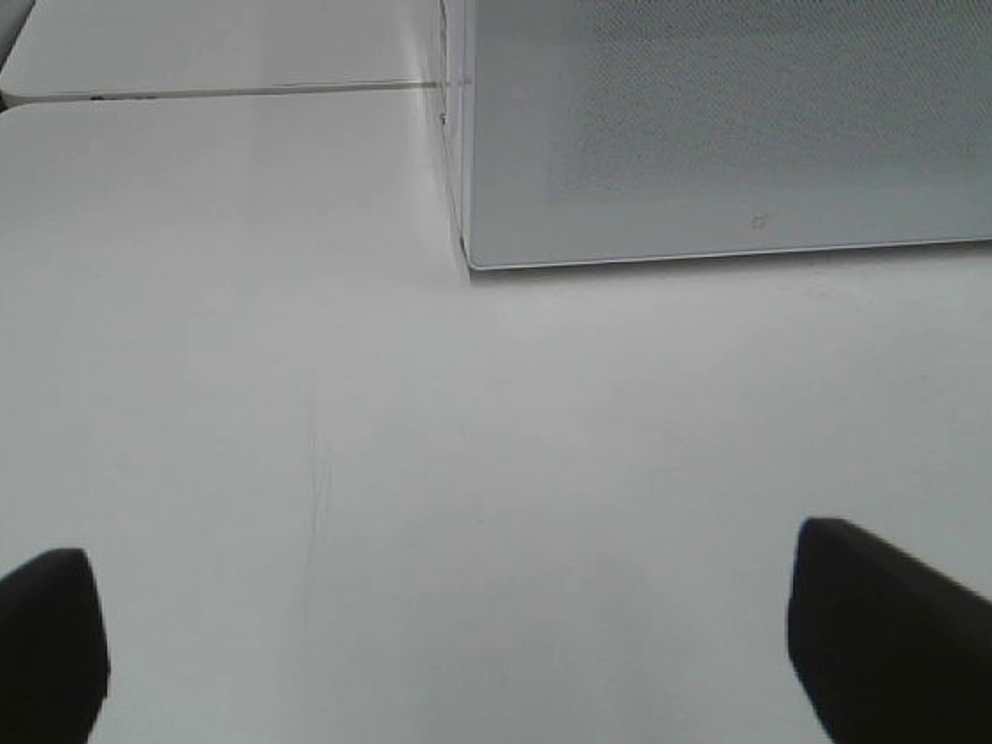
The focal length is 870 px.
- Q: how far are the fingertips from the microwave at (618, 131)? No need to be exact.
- About 0.39m from the microwave.
